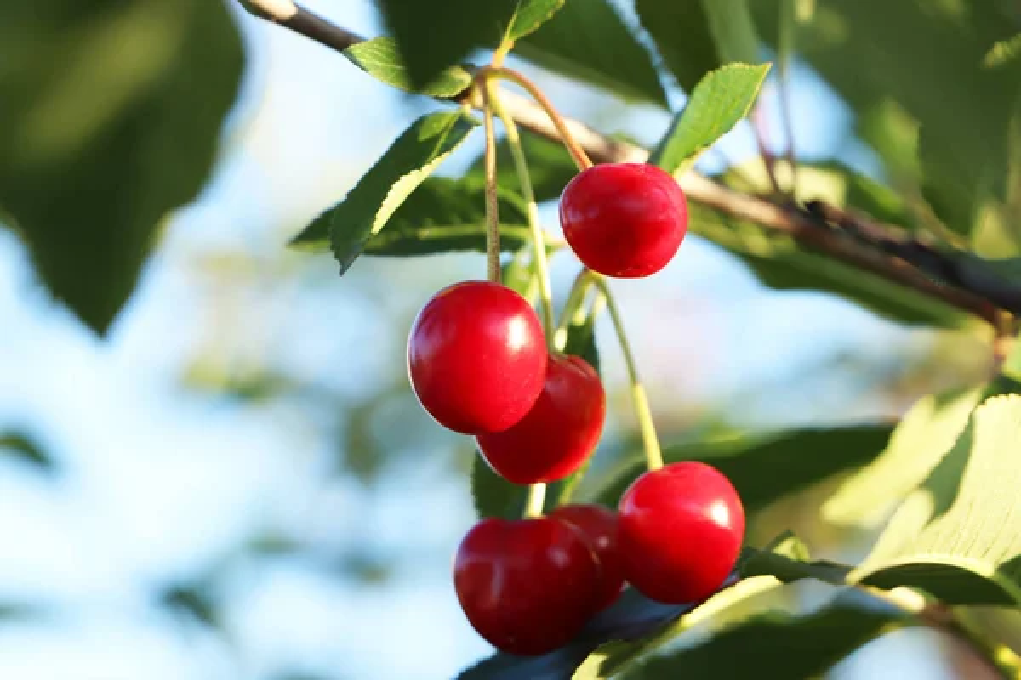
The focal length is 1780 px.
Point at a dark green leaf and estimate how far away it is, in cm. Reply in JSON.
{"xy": [768, 459], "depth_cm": 29.6}
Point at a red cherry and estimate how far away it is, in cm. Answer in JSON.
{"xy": [477, 357], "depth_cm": 21.9}
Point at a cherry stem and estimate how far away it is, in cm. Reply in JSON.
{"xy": [531, 216], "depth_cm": 23.6}
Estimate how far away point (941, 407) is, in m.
0.295
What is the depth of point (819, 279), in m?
0.342
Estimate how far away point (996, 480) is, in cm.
21.7
